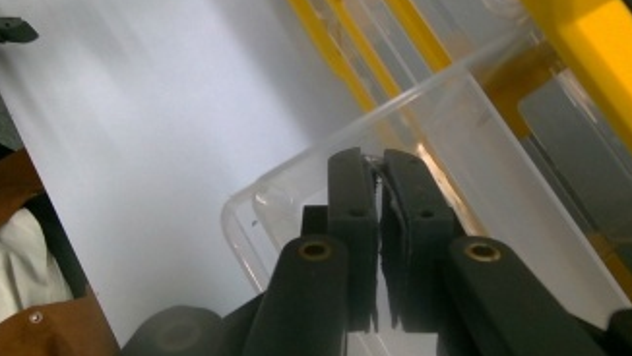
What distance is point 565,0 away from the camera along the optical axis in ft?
0.306

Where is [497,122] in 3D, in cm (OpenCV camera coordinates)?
(5.0, -1.5, 11.3)

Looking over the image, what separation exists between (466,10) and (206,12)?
0.342 meters

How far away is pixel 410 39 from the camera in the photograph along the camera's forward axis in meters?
0.206

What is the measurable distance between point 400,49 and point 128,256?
326 millimetres

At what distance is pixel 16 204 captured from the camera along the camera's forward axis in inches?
21.36

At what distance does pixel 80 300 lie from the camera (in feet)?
1.423

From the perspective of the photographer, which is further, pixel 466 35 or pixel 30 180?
pixel 30 180

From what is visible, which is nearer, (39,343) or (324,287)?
(324,287)

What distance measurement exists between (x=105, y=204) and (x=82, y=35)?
18.0 cm

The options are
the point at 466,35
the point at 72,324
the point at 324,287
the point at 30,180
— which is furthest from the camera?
the point at 30,180

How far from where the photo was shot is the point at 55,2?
1.469 ft

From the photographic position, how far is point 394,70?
27.4 cm

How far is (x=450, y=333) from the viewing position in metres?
0.072

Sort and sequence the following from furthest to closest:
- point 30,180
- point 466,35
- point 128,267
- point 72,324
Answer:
point 30,180 → point 72,324 → point 128,267 → point 466,35

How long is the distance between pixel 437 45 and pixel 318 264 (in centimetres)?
15.7

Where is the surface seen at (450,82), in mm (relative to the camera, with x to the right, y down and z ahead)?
(38, -27, 115)

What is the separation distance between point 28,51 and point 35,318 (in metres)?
0.274

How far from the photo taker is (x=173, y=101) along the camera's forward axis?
0.427 meters

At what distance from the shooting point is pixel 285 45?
0.427m

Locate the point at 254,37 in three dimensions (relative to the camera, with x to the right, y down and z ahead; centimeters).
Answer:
(-6.2, -14.5, 43.0)

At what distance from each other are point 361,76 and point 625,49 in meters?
0.233

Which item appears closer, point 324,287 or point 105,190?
point 324,287
